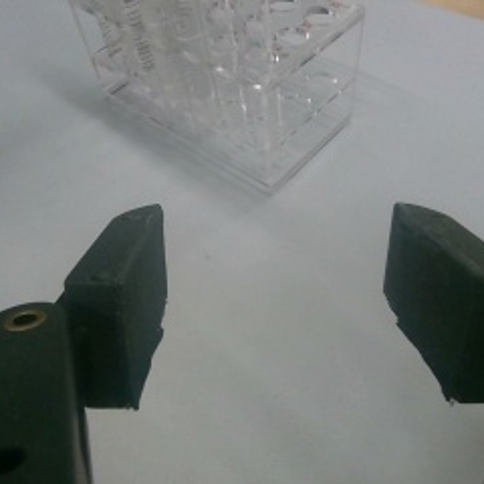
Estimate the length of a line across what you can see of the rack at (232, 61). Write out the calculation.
Actual size ≈ 16.5 cm
Edge pixels: (113, 97), (351, 97)
Size in the image = 351 - 113 = 238 px
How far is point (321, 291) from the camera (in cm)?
21.2
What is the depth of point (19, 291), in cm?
22.3
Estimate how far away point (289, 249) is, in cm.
22.7
